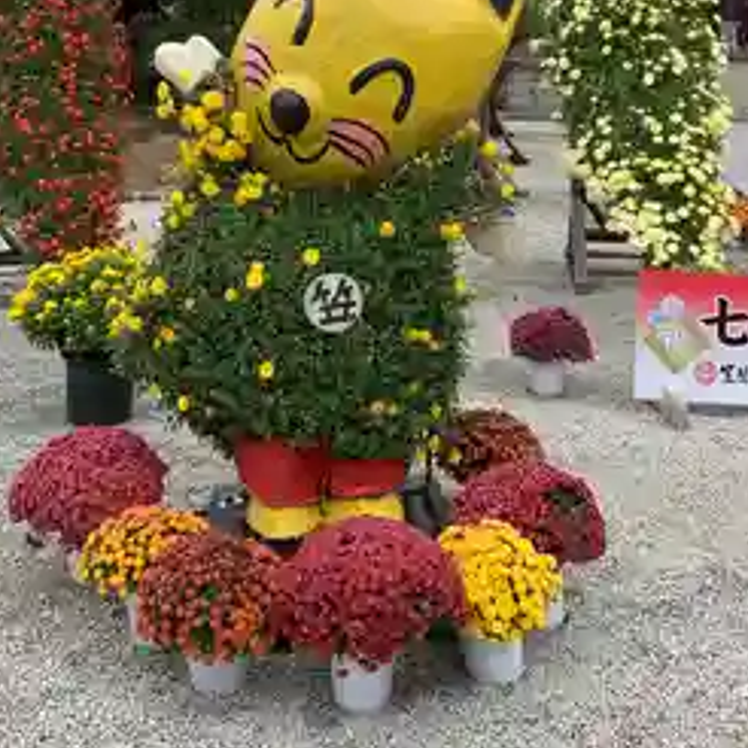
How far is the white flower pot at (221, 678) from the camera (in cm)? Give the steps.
Edge pixels: (187, 674), (247, 674)
Physical size ≈ 16.2 cm
Size in the image = 247 - 187 = 60 px
Focal length ≈ 1230 px
Depth = focal length × physical size / size in the image = 1230 × 16.2 / 60 = 332.1 cm
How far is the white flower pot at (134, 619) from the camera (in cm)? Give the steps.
Edge pixels: (127, 597), (151, 653)
Physical size ≈ 17.6 cm
Size in the image = √((151 - 127)² + (653 - 597)²) = 61 px
Depth = focal length × physical size / size in the image = 1230 × 17.6 / 61 = 354.9 cm
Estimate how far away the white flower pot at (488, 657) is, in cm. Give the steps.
Edge pixels: (461, 651), (525, 651)
Physical size ≈ 17.8 cm
Size in the image = 525 - 461 = 64 px
Depth = focal length × physical size / size in the image = 1230 × 17.8 / 64 = 342.1 cm
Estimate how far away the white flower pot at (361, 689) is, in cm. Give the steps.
Edge pixels: (331, 685), (392, 685)
Physical size ≈ 16.3 cm
Size in the image = 392 - 331 = 61 px
Depth = focal length × physical size / size in the image = 1230 × 16.3 / 61 = 328.7 cm
